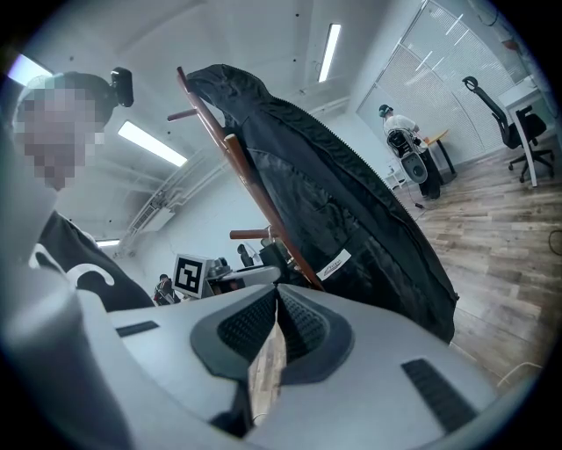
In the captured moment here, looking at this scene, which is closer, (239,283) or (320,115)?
(239,283)

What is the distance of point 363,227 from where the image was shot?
153mm

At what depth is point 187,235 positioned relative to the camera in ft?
9.988

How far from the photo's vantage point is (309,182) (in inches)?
6.69

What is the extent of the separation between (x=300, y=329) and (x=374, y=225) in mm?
150

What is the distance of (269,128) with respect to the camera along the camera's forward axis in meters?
0.180

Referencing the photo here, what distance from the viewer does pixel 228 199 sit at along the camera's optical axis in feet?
10.009

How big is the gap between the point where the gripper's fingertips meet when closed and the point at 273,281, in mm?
115

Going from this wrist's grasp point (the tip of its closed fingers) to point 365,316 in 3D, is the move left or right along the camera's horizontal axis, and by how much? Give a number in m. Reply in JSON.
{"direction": "right", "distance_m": 0.050}

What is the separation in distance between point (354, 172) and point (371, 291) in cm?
16.4

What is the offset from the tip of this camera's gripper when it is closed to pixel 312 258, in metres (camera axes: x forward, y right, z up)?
(0.085, 0.054, -0.002)

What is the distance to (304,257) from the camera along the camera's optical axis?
0.668 ft

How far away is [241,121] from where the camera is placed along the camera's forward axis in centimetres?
22.2

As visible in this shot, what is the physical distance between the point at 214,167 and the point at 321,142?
318.3 cm

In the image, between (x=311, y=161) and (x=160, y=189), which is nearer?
(x=311, y=161)

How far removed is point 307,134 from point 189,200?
12.550ft

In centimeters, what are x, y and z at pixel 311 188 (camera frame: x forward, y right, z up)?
(17.1, 4.0, 4.5)

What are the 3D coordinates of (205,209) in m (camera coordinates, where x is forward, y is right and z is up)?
(3.054, -1.879, 0.312)

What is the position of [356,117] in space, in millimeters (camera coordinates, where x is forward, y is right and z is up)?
(2961, 2190, 3058)

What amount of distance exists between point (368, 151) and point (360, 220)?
4.087 m

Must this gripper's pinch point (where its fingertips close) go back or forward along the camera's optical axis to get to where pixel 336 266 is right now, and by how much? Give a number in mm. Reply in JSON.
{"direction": "forward", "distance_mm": 62}

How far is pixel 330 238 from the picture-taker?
0.561 ft

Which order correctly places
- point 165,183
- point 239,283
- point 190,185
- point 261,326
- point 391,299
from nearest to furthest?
point 261,326 < point 391,299 < point 239,283 < point 165,183 < point 190,185

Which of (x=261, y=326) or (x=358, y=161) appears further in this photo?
(x=358, y=161)

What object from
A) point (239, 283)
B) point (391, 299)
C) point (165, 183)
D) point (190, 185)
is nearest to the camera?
point (391, 299)

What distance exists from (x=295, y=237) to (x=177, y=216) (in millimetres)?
4020

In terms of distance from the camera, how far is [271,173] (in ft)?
0.647
